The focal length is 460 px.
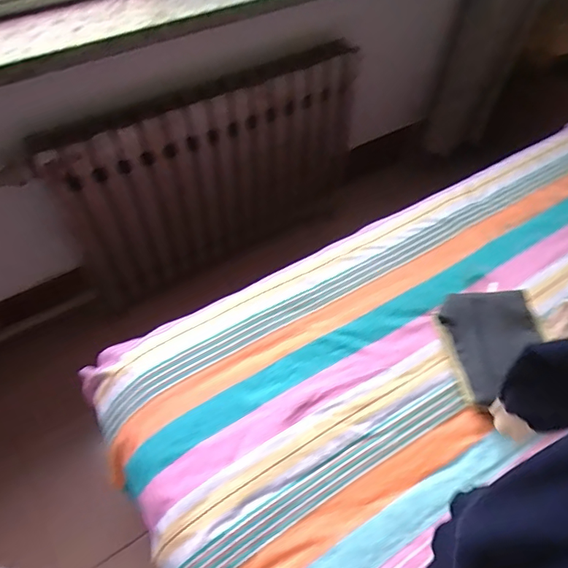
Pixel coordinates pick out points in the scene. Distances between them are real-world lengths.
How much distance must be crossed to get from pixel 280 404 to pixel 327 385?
3.86 inches

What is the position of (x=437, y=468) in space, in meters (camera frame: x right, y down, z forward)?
(0.275, 0.329, 0.816)

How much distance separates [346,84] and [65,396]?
1295mm

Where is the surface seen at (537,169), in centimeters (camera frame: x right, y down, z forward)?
(72.8, -32.8, 131.1)

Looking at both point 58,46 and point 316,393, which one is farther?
point 58,46

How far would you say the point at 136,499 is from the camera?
809mm

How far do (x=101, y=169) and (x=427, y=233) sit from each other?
2.714ft

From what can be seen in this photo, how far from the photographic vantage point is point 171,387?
0.868m

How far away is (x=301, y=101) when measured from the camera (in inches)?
55.36

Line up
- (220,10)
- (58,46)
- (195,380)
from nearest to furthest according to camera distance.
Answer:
(195,380) < (58,46) < (220,10)

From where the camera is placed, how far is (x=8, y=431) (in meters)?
1.269

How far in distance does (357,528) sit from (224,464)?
243 millimetres

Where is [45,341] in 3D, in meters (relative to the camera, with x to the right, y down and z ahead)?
(-0.725, 0.174, 1.389)

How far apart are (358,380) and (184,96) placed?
979mm

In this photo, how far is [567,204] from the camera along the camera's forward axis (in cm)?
121.1

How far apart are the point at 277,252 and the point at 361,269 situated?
2.050 feet

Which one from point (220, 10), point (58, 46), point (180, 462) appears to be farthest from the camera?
point (220, 10)

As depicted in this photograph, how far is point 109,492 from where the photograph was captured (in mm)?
1236

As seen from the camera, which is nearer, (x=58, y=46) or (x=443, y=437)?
(x=443, y=437)

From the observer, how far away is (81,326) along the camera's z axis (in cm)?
142.6

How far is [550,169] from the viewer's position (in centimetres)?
131.4

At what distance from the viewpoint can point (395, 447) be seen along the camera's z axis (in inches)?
32.71
